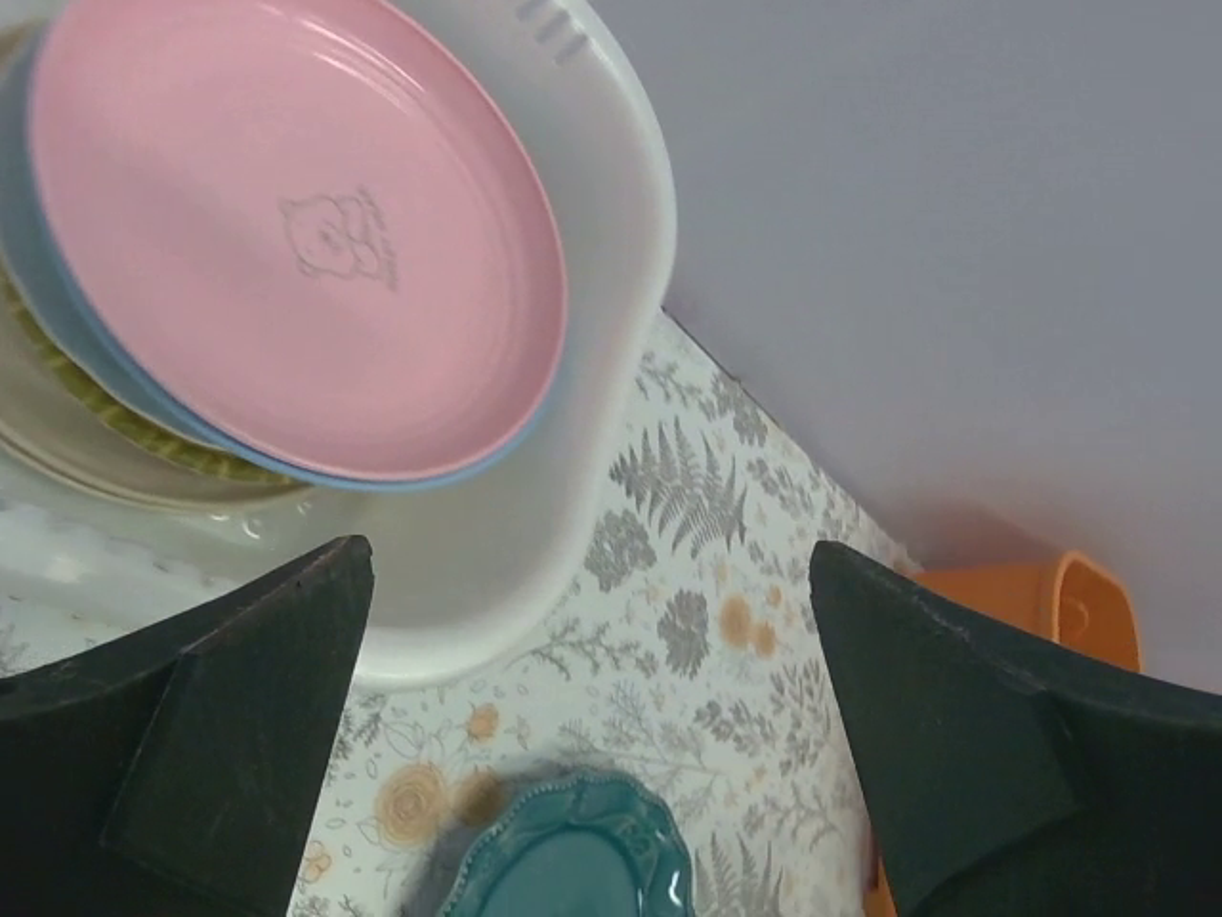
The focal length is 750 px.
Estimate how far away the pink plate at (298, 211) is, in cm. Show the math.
Real size ≈ 19.0 cm
Edge pixels: (56, 240), (558, 240)
Size in pixels = 558 - 56 = 502 px
Depth = focal length · real size / size in pixels = 750 · 19.0 / 502 = 28.4 cm
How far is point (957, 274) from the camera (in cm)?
47.3
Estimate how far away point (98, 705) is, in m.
0.070
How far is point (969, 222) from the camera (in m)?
0.437
